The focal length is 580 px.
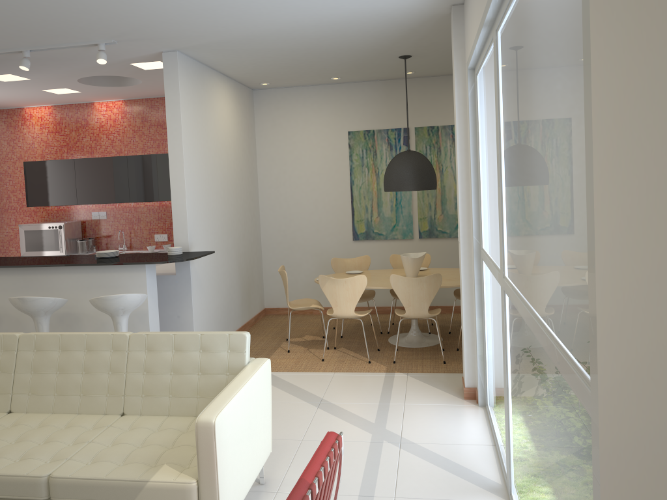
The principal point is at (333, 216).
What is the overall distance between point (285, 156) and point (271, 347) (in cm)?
277

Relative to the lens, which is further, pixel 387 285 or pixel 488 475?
pixel 387 285

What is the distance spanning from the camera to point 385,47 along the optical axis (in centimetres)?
592

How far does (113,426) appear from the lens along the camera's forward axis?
11.2 ft

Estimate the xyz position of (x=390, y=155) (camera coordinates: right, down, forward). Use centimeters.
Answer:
(77, -81, 781)

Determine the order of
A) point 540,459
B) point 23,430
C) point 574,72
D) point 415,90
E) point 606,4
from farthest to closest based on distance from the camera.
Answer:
point 415,90, point 23,430, point 540,459, point 574,72, point 606,4

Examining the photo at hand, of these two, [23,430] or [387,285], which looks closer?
[23,430]

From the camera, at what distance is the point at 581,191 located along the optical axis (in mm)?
1518

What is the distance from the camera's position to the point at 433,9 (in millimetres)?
4685

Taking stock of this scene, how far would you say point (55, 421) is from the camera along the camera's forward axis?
3519 millimetres

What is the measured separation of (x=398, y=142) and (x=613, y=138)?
268 inches

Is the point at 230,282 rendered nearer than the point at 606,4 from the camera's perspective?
No

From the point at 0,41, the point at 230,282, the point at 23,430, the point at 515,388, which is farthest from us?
the point at 230,282

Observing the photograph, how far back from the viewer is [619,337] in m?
1.05

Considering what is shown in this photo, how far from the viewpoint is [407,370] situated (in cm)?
554

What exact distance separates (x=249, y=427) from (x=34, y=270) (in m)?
3.21

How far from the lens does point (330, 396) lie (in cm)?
495

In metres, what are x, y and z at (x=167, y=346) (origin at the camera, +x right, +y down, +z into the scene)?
(-1.04, 0.82, 3.62)

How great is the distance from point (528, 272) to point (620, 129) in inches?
58.2

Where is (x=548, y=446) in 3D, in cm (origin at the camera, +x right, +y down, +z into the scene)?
(78, 84, 211)

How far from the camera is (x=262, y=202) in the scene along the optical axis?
8.15 m

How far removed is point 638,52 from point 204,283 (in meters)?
5.60

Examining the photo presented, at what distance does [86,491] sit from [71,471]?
14 cm
